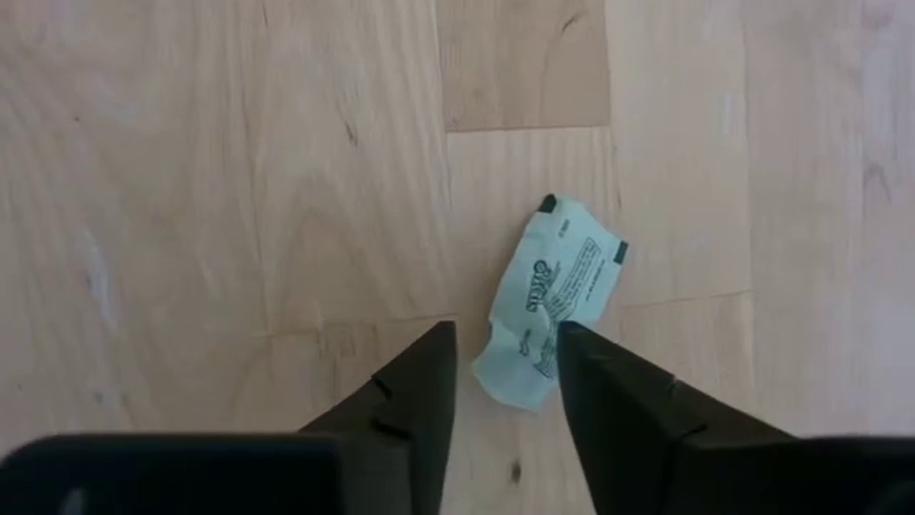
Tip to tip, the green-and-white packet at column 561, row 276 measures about 5.8 cm.
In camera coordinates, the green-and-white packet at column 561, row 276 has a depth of 12.8 cm.
